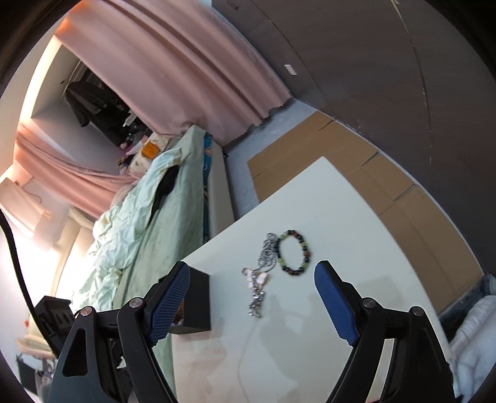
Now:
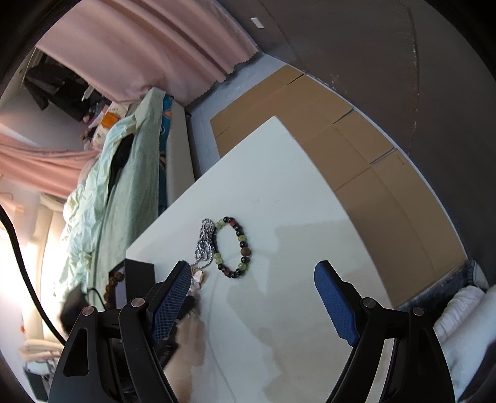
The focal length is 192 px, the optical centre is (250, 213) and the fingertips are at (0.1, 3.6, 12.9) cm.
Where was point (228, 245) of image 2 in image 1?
[291, 251]
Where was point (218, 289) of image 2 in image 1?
[278, 288]
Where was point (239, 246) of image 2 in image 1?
[301, 250]
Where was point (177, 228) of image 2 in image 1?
[238, 243]
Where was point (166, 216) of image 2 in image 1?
[225, 234]
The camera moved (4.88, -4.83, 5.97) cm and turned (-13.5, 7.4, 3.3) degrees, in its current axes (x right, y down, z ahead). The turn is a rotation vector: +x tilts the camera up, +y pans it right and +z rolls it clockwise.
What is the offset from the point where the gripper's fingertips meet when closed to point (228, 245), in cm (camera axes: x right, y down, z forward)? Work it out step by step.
Match in image 1: (291, 251)
Lens distortion: small
Without the rotation = (291, 251) rotated by (13.5, -7.4, -3.3) degrees = (266, 203)
Parallax in y = 203 - 245 = -42 px
Pixels from centre = 203 - 213 = -10 px
Depth = (focal length · move down - pixels from centre · move ahead) / parallax = (192 · (-4.83) - (-10) · 5.97) / (-42) = (-927.36 - (-59.7)) / (-42) = -867.66 / (-42) = 20.7 cm
Right of the camera = (x - centre x) · depth / focal length = (228 - 250) · 20.7 / 192 = -2.4 cm
Down from the camera = (y - centre y) · depth / focal length = (245 - 213) · 20.7 / 192 = 3.4 cm
Offset = (right, down, depth) - fingertips = (-2.4, 3.4, 20.7) - (0.1, 3.6, 12.9) = (-2.5, -0.2, 7.8) cm
Between the fingers? no
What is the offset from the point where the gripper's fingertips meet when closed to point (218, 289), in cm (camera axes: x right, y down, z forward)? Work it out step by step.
Match in image 1: (278, 288)
Lens distortion: small
Without the rotation = (278, 288) rotated by (13.5, -7.4, -3.3) degrees = (255, 238)
Parallax in y = 238 - 289 = -51 px
Pixels from centre = 238 - 213 = 25 px
Depth = (focal length · move down - pixels from centre · move ahead) / parallax = (192 · (-4.83) - 25 · 5.97) / (-51) = (-927.36 - 149.25) / (-51) = -1076.61 / (-51) = 21.1 cm
Right of the camera ≈ -3.8 cm
Down from the camera ≈ 8.9 cm
Offset = (right, down, depth) - fingertips = (-3.8, 8.9, 21.1) - (0.1, 3.6, 12.9) = (-3.9, 5.3, 8.2) cm
Between the fingers? no
